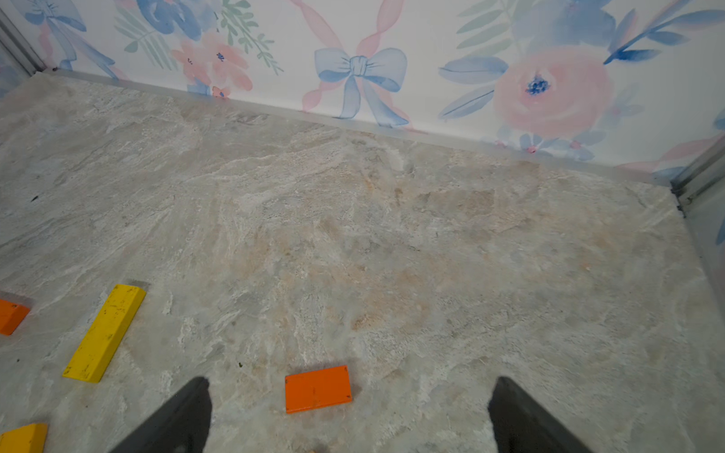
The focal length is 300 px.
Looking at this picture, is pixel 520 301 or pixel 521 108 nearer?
pixel 520 301

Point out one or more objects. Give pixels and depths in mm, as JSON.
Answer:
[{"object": "short orange brick", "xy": [317, 389], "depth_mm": 282}]

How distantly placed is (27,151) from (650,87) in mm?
890

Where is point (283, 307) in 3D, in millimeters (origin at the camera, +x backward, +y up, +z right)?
(-335, -84, -89)

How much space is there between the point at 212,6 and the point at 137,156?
0.791ft

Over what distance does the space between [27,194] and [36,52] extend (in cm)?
38.2

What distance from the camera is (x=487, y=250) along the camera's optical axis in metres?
0.380

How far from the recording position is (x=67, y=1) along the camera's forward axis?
485mm

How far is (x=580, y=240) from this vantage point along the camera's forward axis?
1.281ft

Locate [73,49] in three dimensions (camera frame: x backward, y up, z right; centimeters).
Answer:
(-55.4, 31.7, -55.3)

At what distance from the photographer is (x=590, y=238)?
39.2 centimetres

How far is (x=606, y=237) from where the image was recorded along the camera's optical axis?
39.3 centimetres

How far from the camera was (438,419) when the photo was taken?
28.5 centimetres

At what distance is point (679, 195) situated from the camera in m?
0.445

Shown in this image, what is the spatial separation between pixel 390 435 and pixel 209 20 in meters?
0.572

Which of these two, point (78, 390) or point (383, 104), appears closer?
point (78, 390)

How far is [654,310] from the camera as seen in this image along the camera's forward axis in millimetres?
345

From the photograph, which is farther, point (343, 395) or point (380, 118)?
point (380, 118)
